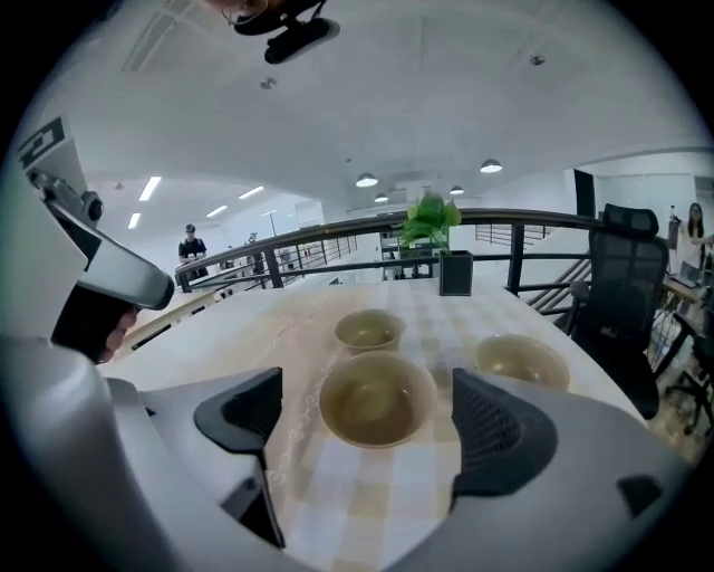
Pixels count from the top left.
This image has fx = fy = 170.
Give the pixel coordinates of a potted plant. x=435, y=241
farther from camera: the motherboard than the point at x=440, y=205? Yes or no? I can't find the motherboard in this picture.
Tell me how far into the scene the point at x=335, y=363 sits, measured from the camera. About 0.262 meters.
Depth-wise, which is further back, the point at x=218, y=337 or the point at x=422, y=353? The point at x=218, y=337.
